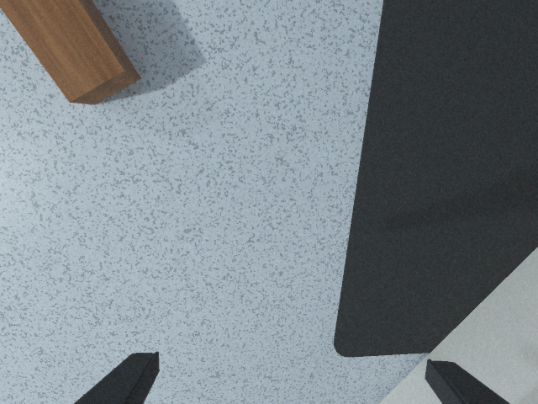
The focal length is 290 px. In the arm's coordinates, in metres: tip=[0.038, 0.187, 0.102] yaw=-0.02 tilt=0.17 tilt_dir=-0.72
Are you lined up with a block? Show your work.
Block: at (73, 47)
Spot straight below the gripper: (263, 248)
Gap right in the image: about -0.077 m
Gap up in the image: about 0.095 m
Image right, in the arm's axes = (cos(yaw), sin(yaw)) = (cos(-0.02), sin(-0.02)) = (1.000, -0.020)
Image up, in the arm's axes = (-sin(yaw), cos(yaw)) = (0.020, 1.000)
Move = gap right * image right + gap up * image up = -0.077 * (1.000, -0.020) + 0.095 * (0.020, 1.000) = (-0.075, 0.097) m
Target = tip + move = (0.038, 0.187) + (-0.075, 0.097) = (-0.037, 0.284) m
Distance to move = sqrt((-0.075)^2 + 0.097^2) = 0.123 m
Lined up (within 0.02 m)? 0.123 >= 0.02, so no
